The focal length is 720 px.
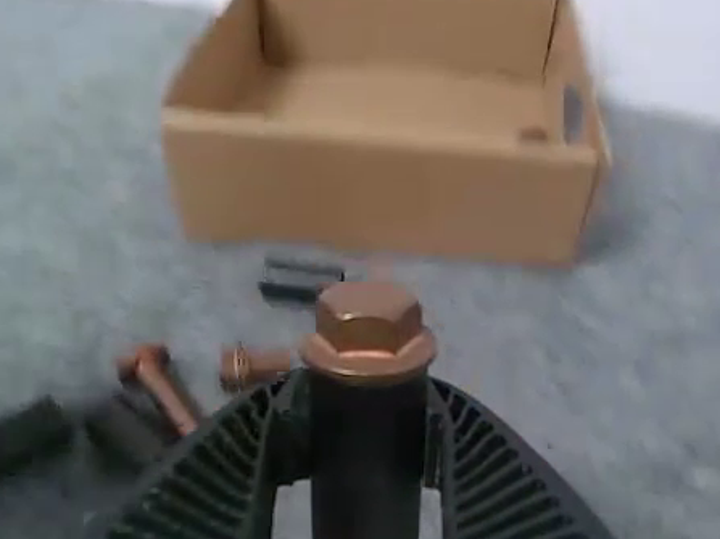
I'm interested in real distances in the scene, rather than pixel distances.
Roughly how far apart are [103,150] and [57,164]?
0.025 meters

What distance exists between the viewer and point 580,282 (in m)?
0.335

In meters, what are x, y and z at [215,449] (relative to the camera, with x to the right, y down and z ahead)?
(-0.020, 0.025, 0.102)

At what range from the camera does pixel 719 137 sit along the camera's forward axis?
0.428 meters

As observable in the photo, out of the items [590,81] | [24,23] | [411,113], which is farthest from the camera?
[24,23]

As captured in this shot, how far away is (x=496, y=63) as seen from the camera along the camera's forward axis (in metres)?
0.458

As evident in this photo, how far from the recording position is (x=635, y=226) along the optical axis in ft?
1.199

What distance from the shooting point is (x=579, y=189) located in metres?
0.301

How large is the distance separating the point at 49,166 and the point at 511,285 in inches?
9.75

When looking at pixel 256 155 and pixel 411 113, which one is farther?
pixel 411 113

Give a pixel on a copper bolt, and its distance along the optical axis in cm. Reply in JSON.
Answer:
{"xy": [369, 329], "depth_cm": 10.7}

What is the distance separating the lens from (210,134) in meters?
0.309

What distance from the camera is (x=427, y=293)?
1.077 feet

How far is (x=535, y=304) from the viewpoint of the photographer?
324mm

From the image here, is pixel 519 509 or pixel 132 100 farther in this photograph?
pixel 132 100

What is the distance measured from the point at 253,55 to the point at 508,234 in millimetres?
218

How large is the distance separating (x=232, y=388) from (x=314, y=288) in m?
0.056

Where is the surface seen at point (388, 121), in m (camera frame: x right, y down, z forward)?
(0.017, -0.088, 0.428)
